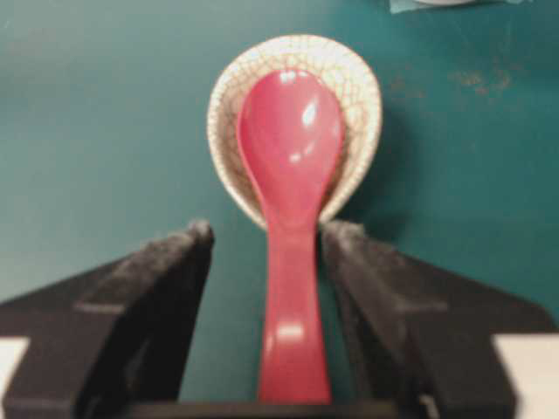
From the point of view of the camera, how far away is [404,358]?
4.08 inches

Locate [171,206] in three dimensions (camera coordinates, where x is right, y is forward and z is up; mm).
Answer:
(-42, 226, 5)

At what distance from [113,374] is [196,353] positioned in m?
0.101

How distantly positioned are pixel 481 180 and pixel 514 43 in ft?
0.258

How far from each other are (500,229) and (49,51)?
228mm

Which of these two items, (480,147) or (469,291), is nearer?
(469,291)

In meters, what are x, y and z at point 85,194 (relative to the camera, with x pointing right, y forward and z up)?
(-0.079, 0.234, 0.010)

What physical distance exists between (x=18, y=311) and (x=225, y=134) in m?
0.136

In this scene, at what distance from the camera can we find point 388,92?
0.246m

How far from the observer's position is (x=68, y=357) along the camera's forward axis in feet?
0.256

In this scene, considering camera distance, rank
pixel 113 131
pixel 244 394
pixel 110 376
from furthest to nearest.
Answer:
pixel 113 131 > pixel 244 394 > pixel 110 376

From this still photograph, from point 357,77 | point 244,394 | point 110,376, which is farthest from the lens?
point 357,77

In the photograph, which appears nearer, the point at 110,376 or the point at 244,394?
the point at 110,376

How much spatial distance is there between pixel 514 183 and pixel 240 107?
0.108m

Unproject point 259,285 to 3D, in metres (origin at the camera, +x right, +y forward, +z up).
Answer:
(-0.006, 0.203, -0.024)

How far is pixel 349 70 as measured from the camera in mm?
217

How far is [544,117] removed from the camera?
23.0 cm

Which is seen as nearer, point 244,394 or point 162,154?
point 244,394

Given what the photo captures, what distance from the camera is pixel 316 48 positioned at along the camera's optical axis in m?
0.224

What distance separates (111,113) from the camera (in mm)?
257

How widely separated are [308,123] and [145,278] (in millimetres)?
123

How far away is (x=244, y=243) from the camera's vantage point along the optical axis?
0.213m

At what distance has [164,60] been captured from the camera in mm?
272
